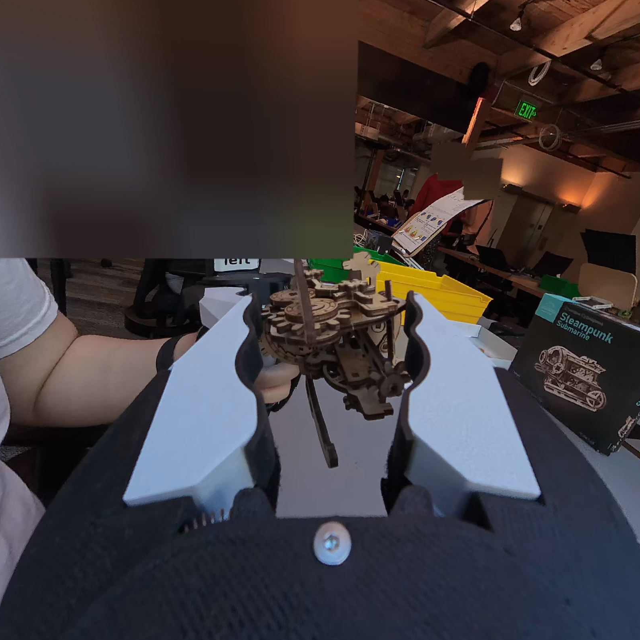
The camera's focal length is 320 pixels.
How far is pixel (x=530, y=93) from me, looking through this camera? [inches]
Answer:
185.8 in
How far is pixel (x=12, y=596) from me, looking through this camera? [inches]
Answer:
2.0 in
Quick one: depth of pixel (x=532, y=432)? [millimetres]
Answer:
69 mm
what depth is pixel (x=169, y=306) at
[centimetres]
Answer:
130.1 cm
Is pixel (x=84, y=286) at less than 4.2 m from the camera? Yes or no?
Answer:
yes
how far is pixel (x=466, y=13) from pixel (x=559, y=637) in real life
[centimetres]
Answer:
473.8 cm
